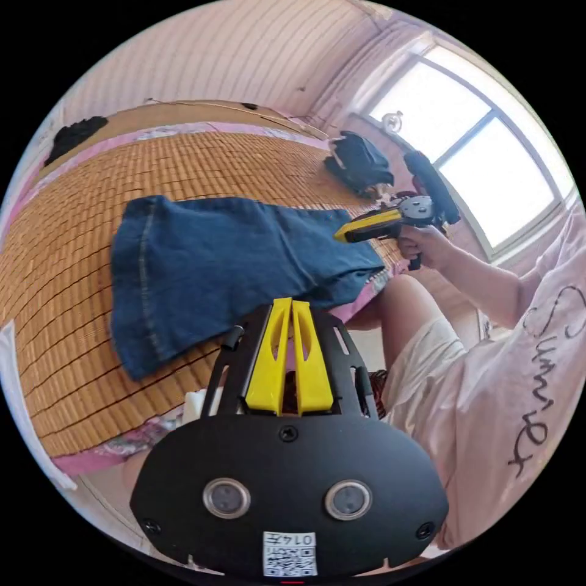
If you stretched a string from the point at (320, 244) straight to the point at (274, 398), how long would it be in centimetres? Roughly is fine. 37
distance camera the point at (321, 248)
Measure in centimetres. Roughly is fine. 39
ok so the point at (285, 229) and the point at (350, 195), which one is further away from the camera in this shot point at (350, 195)
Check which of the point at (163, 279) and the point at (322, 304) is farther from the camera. point at (322, 304)
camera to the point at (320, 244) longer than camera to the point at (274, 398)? yes
